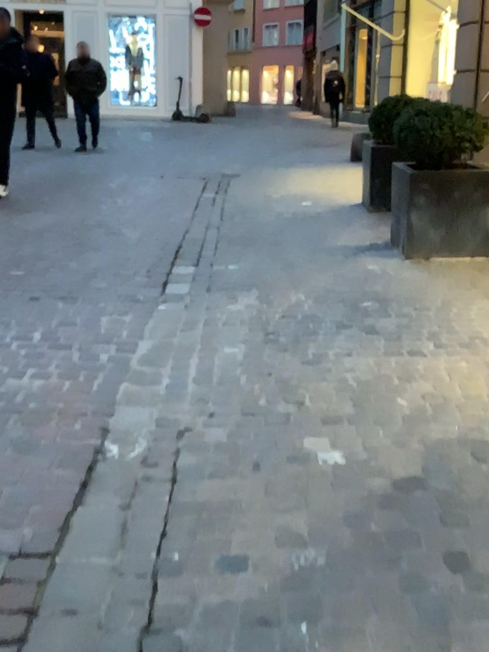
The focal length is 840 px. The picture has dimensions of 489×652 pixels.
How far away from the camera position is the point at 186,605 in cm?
204

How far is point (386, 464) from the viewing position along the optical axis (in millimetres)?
2707

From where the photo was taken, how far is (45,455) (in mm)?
2770

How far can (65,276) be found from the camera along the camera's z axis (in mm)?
4867

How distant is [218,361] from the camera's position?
3.64m

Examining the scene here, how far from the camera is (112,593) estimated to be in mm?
2100

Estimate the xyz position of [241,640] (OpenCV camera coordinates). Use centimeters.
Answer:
(0, 69, 192)

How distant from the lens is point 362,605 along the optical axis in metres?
2.02

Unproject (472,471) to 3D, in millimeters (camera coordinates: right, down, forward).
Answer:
(717, 457, 2640)

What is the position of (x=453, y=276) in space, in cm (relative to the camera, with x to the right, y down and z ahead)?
(123, -29, 489)

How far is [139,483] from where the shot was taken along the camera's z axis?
8.60 ft

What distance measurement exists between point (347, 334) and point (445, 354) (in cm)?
49

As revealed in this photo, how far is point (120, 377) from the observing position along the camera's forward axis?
345cm
